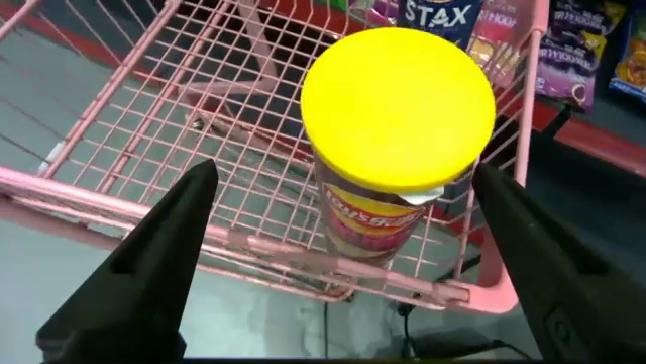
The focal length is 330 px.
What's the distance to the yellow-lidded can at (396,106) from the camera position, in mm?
119 millimetres
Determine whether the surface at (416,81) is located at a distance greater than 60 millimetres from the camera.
yep
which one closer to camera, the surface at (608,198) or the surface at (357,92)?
the surface at (357,92)
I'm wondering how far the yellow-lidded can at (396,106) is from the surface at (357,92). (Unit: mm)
15 millimetres
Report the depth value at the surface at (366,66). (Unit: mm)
126 millimetres
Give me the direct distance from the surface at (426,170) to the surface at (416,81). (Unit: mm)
36 millimetres
